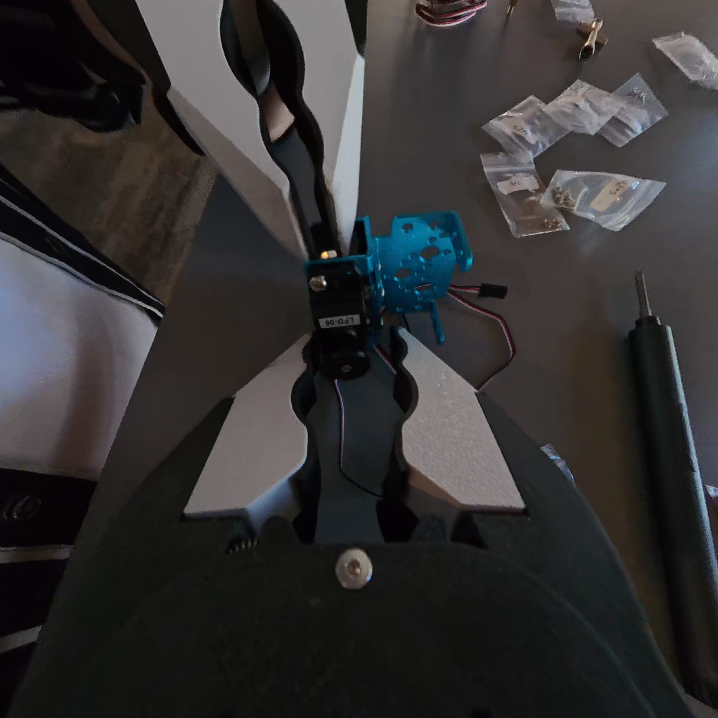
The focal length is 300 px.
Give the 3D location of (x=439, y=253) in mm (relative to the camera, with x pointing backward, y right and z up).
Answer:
(-118, 32, 42)

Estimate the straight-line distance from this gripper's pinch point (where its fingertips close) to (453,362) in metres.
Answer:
0.054

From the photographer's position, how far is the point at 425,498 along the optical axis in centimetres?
6.8

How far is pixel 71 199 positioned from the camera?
1.451 m

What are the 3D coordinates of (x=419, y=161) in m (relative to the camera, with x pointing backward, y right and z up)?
(-0.203, 0.041, 0.133)

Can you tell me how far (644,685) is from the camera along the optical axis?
0.041 metres

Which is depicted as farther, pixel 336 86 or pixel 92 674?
pixel 336 86

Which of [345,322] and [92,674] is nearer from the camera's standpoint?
[92,674]

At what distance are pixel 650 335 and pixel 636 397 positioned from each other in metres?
0.033

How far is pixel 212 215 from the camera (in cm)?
17.9

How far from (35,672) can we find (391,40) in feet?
1.366

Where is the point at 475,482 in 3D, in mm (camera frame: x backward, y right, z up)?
(-68, 26, -28)

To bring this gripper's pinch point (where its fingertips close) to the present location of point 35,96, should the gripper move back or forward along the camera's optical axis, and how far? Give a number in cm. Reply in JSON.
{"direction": "forward", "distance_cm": 2.8}

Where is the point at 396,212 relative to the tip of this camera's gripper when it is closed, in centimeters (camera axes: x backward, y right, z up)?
(-3.5, 2.5, 7.8)

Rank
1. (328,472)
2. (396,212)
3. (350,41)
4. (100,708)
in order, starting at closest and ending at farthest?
(100,708) → (350,41) → (328,472) → (396,212)

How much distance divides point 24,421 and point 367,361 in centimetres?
14.6

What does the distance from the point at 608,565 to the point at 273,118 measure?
0.214m

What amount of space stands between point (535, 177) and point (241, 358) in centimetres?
22.2

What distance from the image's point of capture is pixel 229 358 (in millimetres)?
152

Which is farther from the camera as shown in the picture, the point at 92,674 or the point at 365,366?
the point at 365,366

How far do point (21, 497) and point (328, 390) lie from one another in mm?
134

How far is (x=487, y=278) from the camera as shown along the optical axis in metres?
0.176

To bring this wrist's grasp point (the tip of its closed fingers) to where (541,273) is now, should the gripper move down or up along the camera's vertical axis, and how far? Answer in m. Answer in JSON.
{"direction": "up", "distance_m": 0.038}

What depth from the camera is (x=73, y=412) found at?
0.145 m

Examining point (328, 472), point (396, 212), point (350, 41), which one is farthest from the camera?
point (396, 212)

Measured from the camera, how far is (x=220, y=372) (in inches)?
5.90

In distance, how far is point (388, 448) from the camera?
0.143 meters
